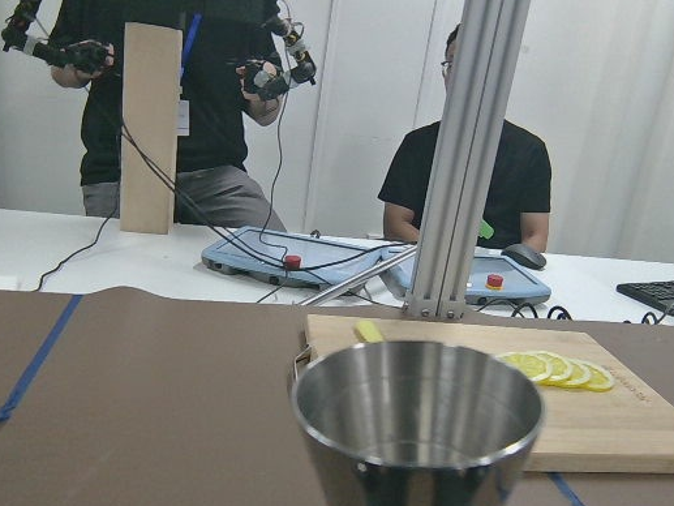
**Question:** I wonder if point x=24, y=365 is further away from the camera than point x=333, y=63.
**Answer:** no

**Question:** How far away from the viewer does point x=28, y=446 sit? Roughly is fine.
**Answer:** about 411mm

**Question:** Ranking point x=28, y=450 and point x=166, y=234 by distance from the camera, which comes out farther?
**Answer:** point x=166, y=234

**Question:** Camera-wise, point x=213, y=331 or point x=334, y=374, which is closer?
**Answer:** point x=334, y=374

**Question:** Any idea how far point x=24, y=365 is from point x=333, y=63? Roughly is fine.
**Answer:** about 2168mm

